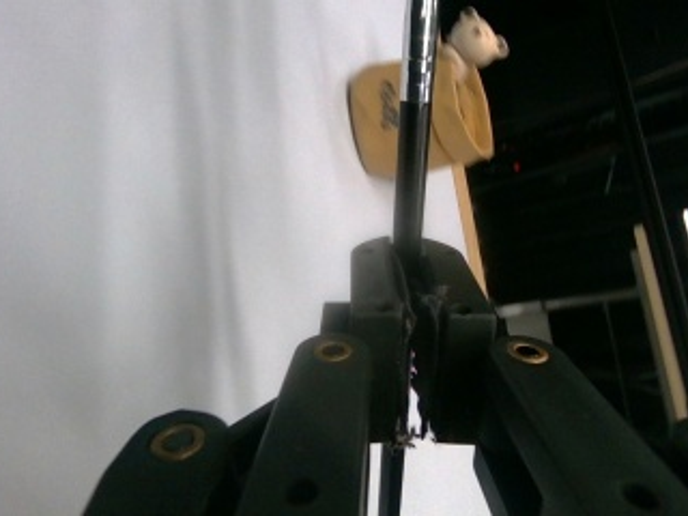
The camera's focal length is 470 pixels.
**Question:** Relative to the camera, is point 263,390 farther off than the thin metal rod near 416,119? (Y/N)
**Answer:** Y

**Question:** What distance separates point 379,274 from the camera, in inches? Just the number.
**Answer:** 3.6

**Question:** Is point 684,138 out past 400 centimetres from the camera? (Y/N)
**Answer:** N

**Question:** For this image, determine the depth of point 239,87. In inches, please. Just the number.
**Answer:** 9.4

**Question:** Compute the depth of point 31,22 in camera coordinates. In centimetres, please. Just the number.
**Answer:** 16.1

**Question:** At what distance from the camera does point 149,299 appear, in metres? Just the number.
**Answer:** 0.177

